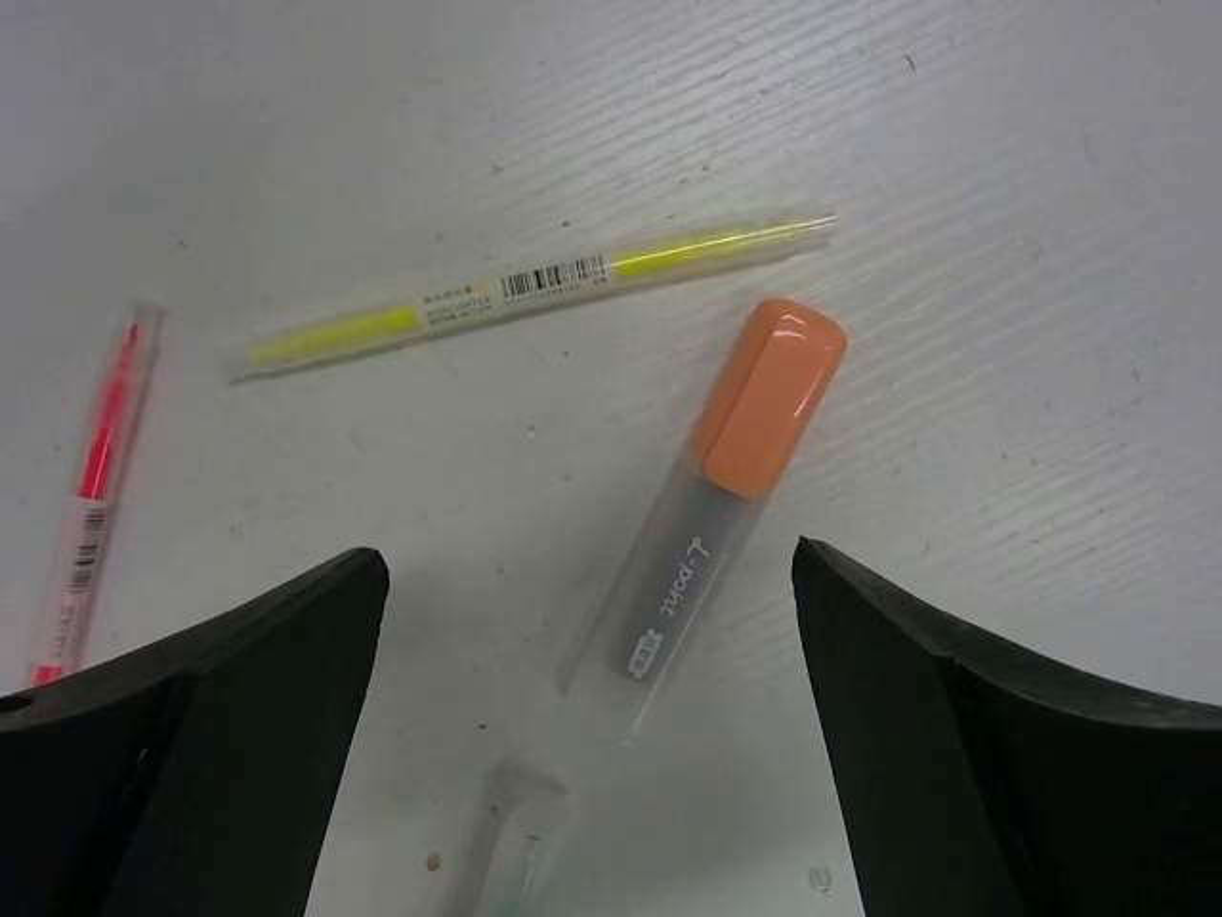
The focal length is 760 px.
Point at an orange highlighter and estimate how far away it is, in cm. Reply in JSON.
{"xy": [791, 348], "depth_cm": 17.9}
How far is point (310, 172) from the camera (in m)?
0.18
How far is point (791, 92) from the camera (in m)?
0.18
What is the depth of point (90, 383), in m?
0.19
